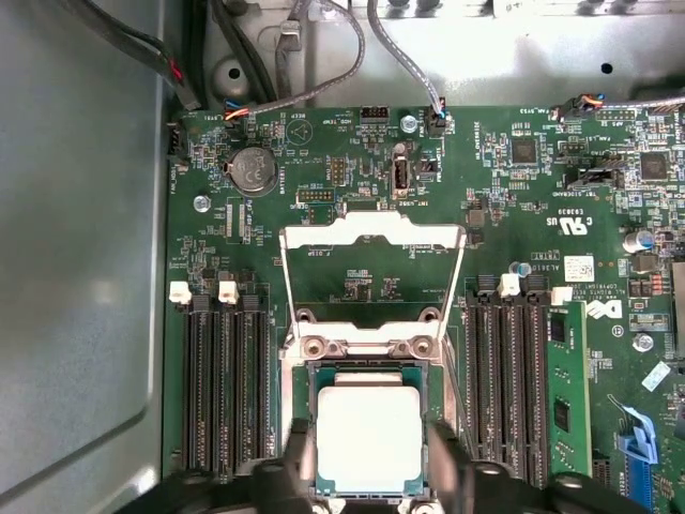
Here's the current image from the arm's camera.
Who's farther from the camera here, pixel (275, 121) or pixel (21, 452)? pixel (275, 121)
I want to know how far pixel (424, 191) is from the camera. 19.1 centimetres
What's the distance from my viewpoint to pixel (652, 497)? 17.0 centimetres
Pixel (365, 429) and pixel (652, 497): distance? 11.9 centimetres
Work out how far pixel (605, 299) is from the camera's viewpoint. 18.6 centimetres
